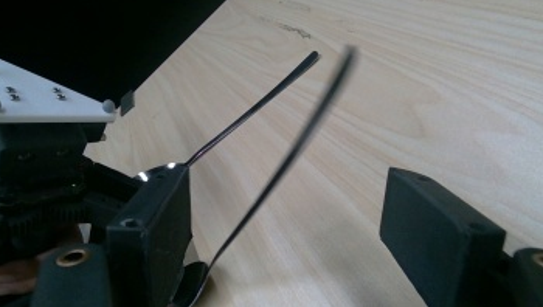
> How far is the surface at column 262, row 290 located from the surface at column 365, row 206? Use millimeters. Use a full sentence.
Going straight from the surface at column 262, row 290 to the surface at column 365, row 206 covers 67 mm.
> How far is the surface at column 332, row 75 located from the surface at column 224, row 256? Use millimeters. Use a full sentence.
Going straight from the surface at column 332, row 75 to the surface at column 224, row 256 covers 140 mm.
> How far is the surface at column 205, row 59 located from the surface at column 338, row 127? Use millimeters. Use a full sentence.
Going straight from the surface at column 205, row 59 to the surface at column 338, row 127 covers 213 mm.
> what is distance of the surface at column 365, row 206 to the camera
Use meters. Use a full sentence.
Seen from the camera, the surface at column 365, row 206 lies at a depth of 0.167 m.
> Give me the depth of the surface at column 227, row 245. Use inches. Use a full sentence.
Seen from the camera, the surface at column 227, row 245 lies at a depth of 7.8 in.
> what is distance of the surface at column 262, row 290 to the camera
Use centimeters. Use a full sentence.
Along the camera's viewing axis, the surface at column 262, row 290 is 17.0 cm out.
